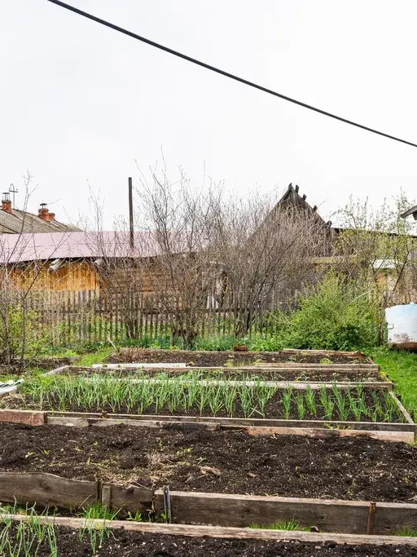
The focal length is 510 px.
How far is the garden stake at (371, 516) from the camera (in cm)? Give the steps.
Edge pixels: (373, 501), (369, 534)
Actual size ≈ 19.0 cm
Apparent size = √((373 - 369)² + (534 - 501)²) = 33 px
Distance = focal length × actual size / apparent size = 510 × 19.0 / 33 = 293.6 cm
